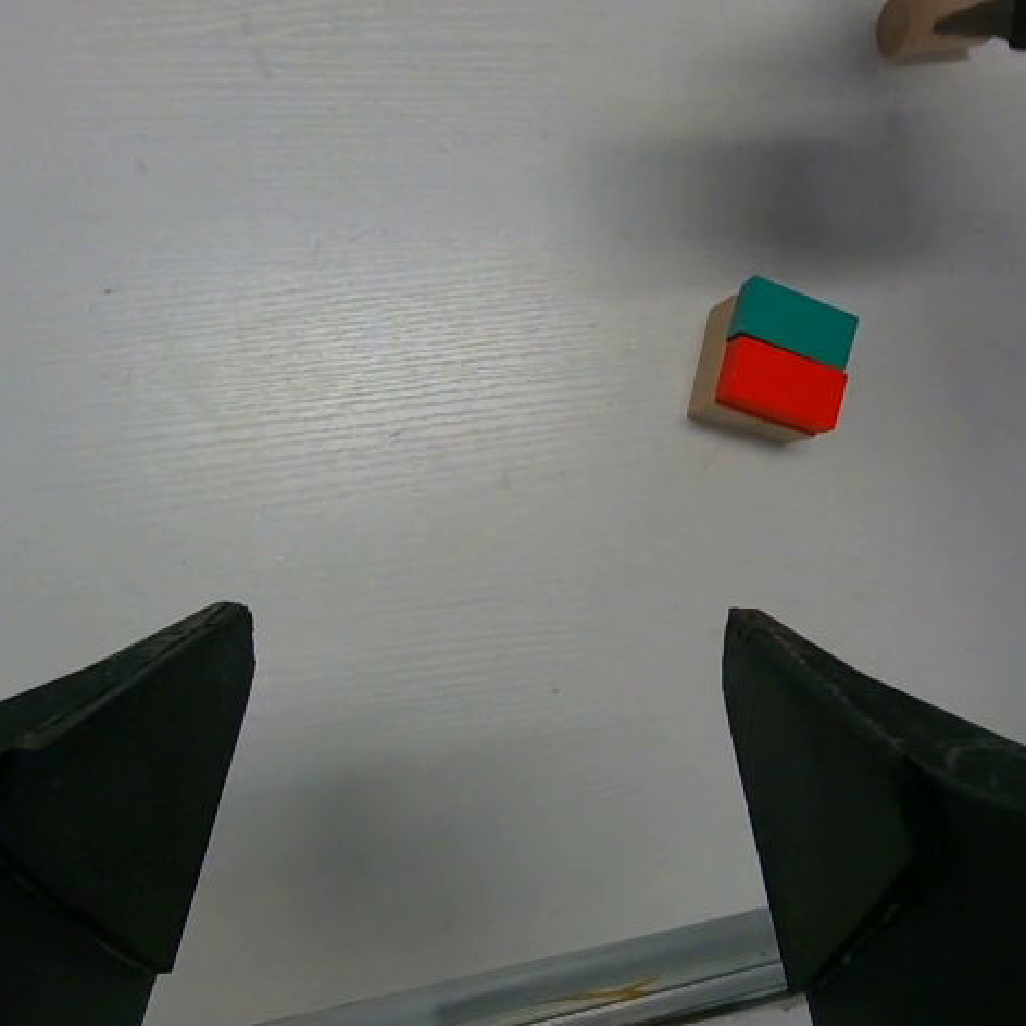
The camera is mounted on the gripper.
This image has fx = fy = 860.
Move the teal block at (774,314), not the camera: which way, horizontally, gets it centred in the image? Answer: left
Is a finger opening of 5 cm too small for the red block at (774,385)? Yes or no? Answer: no
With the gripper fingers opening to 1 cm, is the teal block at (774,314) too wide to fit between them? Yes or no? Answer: yes
